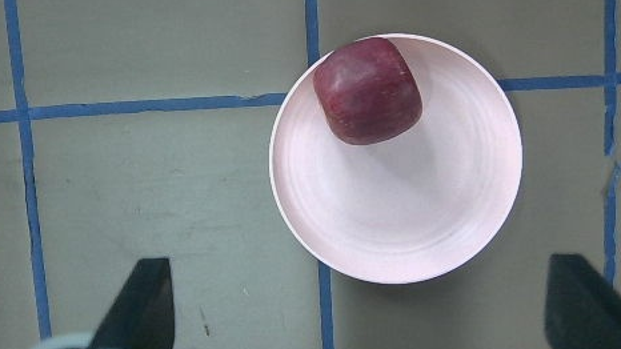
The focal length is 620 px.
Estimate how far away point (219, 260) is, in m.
0.523
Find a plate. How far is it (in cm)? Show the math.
Location: (409, 204)
Edge pixels: (277, 203), (515, 117)
Apparent span = √((515 − 277)² + (203 − 117)²) = 253 px
Real span ≈ 19.8 cm
Depth = focal length × real span ÷ apparent span = 620 × 19.8 ÷ 253 = 48.5 cm
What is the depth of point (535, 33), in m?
0.503
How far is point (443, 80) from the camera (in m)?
0.497
